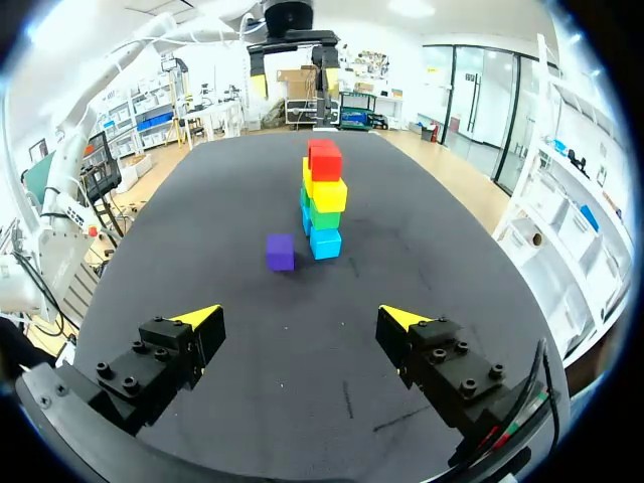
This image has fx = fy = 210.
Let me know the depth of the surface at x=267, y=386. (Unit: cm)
14.5
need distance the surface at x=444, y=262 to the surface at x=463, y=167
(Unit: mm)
3588
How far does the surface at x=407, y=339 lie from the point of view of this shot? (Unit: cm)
6.8
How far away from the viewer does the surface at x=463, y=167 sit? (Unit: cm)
269.4
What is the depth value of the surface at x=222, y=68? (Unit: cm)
273.4
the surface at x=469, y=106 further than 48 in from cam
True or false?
true
